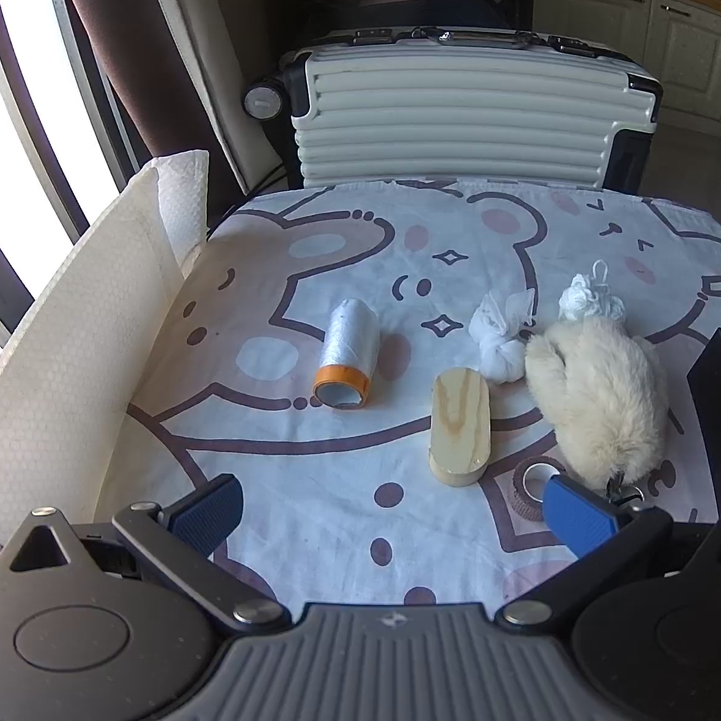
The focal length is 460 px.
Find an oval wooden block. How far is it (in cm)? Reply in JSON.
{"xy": [460, 425], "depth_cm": 33.2}
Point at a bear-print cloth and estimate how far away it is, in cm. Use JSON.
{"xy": [455, 244], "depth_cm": 49.3}
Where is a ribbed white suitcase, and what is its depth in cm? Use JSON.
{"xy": [474, 110], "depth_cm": 48.8}
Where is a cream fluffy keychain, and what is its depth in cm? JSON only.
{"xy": [602, 397], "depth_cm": 29.0}
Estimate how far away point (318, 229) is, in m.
0.53
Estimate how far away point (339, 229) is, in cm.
52.5
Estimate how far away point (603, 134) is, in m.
0.49
